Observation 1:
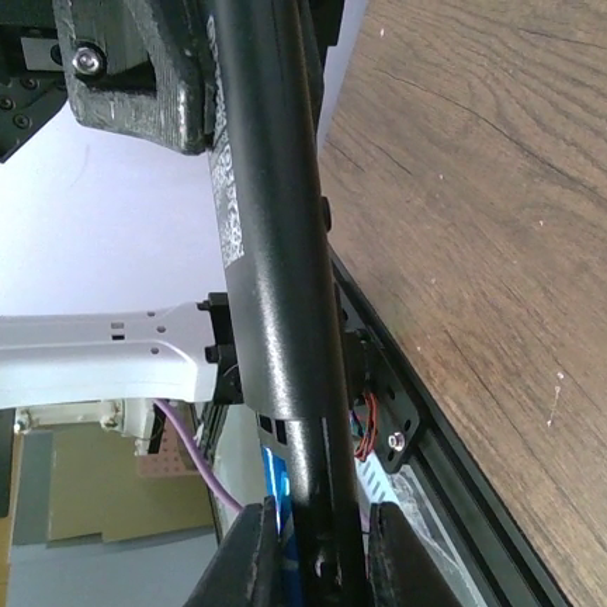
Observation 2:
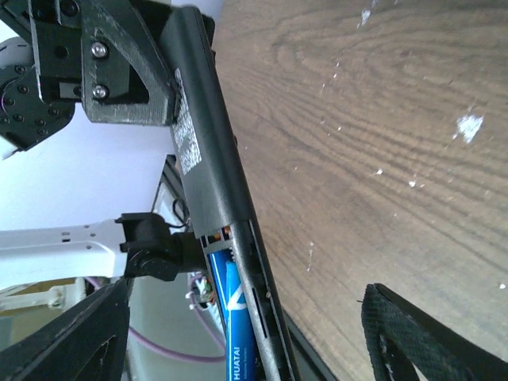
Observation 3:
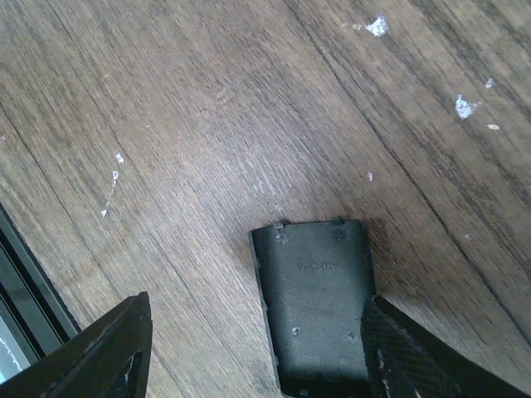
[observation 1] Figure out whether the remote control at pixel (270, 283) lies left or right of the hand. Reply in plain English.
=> Relative to the gripper, the remote control at pixel (270, 283) is on the left.
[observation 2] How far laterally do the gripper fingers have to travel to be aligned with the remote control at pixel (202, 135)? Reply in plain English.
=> The side-to-side move that centers the gripper on the remote control at pixel (202, 135) is 0.8 in left.
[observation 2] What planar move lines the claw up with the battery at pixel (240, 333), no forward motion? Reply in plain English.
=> The gripper is lined up with the battery at pixel (240, 333) once it moves 0.2 in left and 0.7 in down.
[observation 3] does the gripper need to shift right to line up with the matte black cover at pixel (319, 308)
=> yes
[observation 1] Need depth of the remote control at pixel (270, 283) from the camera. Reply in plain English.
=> In camera coordinates, the remote control at pixel (270, 283) has a depth of 3.2 in.
